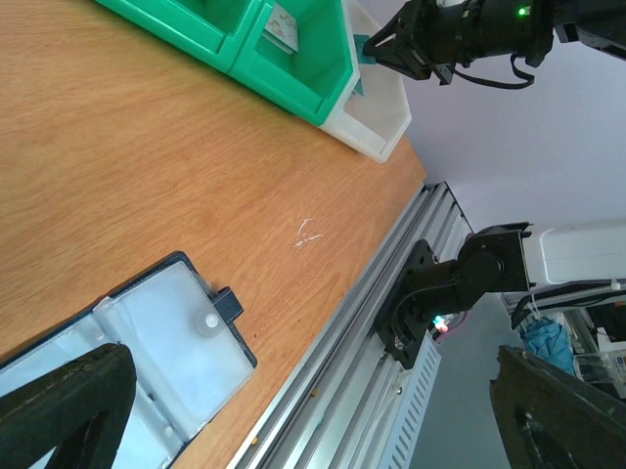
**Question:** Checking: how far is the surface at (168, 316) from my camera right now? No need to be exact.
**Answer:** 242 millimetres

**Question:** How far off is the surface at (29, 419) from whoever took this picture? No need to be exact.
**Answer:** 62 millimetres

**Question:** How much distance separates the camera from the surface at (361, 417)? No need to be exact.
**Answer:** 352 millimetres

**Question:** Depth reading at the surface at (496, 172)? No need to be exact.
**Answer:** 673 millimetres

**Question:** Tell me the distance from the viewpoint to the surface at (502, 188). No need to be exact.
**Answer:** 683 millimetres

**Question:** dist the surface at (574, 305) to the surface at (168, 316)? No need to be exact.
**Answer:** 729 millimetres

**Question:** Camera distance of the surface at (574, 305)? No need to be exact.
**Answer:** 689 millimetres

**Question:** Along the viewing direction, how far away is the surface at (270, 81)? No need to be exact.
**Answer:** 357 millimetres

